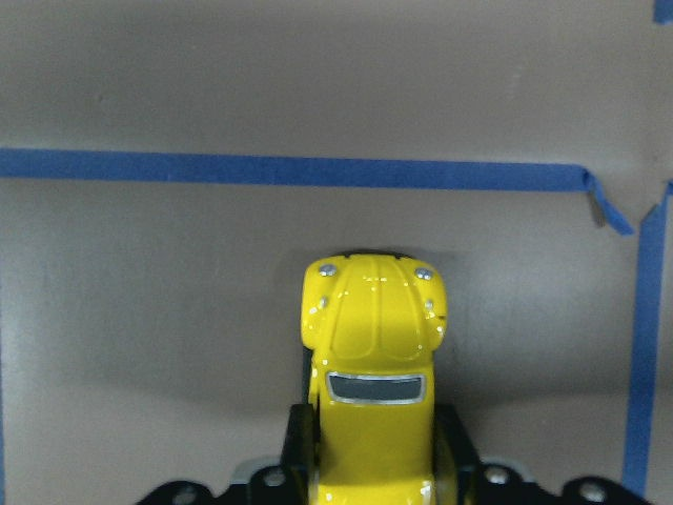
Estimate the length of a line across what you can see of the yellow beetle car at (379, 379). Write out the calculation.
Actual span ≈ 3.8 cm
Edge pixels: (308, 379), (434, 379)
Span in the image = 434 − 308 = 126 px
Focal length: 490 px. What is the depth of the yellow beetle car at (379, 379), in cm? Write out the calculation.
Distance from the camera = focal length × actual span / span in the image = 490 × 3.8 / 126 = 14.8 cm
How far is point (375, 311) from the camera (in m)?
0.147
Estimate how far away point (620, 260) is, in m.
0.183
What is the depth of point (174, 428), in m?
0.182
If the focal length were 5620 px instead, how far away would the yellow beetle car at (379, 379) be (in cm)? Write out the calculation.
Distance from the camera = focal length × actual span / span in the image = 5620 × 3.8 / 126 = 169.5 cm
